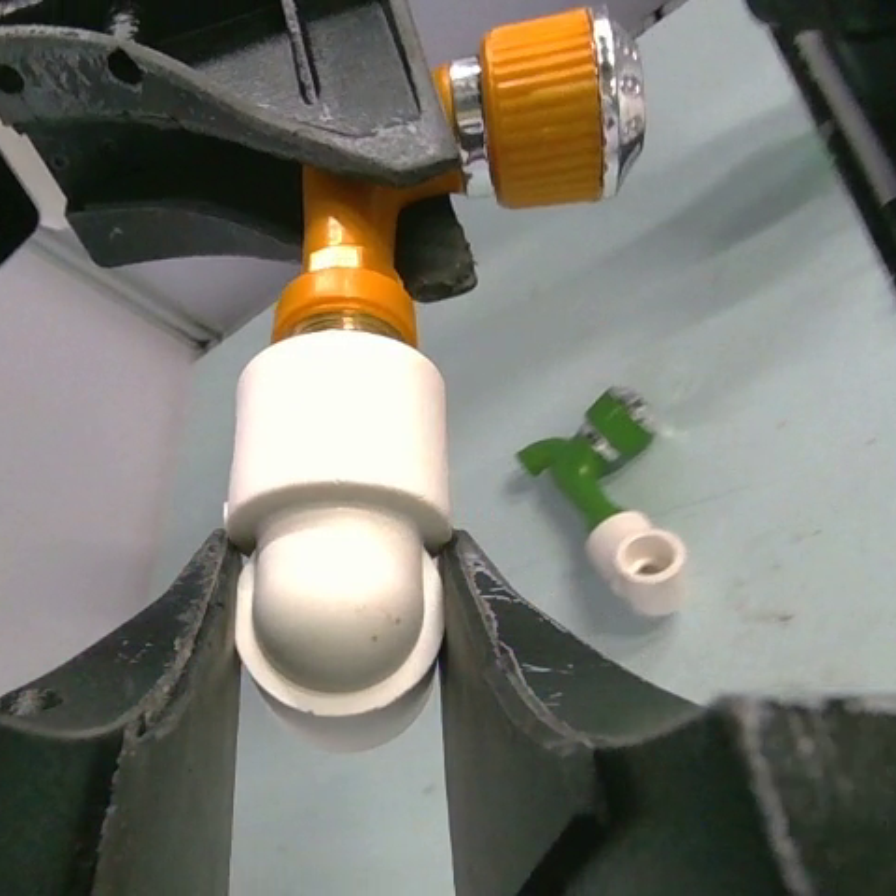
A person faces the camera. To push the green tap seen at x=585, y=456 toward the white elbow fitting seen at x=336, y=508, which way should they slide it, their left or right?
A) left B) right
B)
Sweeping the green tap seen at x=585, y=456 closer to the white elbow fitting seen at x=336, y=508: fingers go on which side of the green tap seen at x=585, y=456, left or right, in the camera view?
A) right B) left
A)
